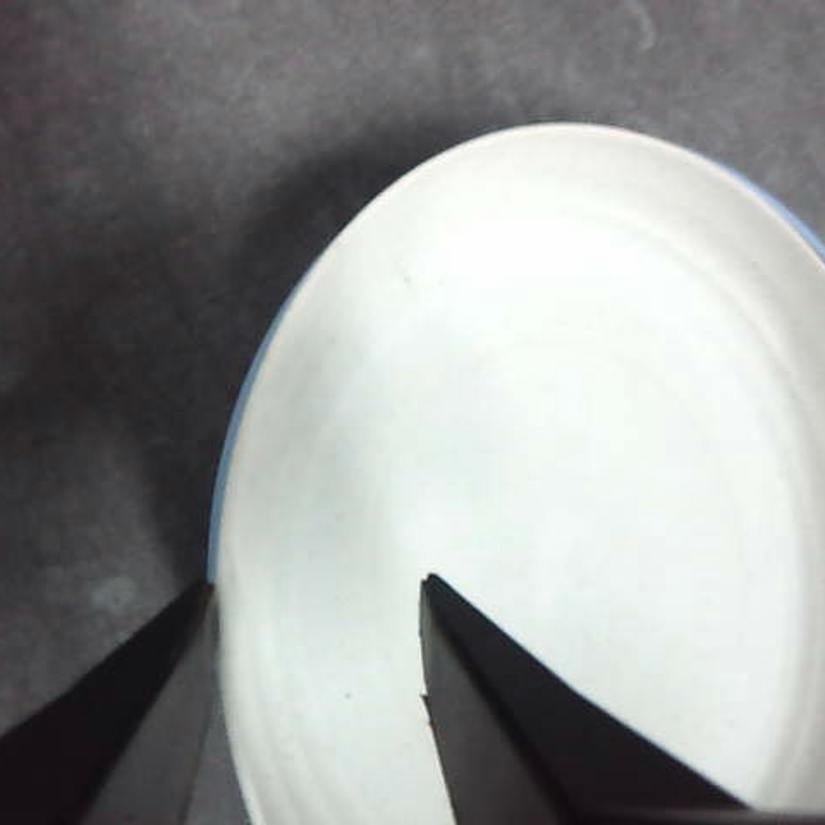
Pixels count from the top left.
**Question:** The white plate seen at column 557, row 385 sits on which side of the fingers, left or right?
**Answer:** The white plate? right.

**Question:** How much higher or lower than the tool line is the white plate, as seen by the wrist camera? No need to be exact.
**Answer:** Move 8 mm up.

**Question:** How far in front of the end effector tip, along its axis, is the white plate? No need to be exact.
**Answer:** Around 85 mm forward.

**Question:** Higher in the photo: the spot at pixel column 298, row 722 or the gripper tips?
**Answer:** In the photo, the gripper tips appear higher than the spot at pixel column 298, row 722.

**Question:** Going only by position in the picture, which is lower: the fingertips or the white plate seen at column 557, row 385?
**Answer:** In the picture, the fingertips appear lower than the white plate seen at column 557, row 385.

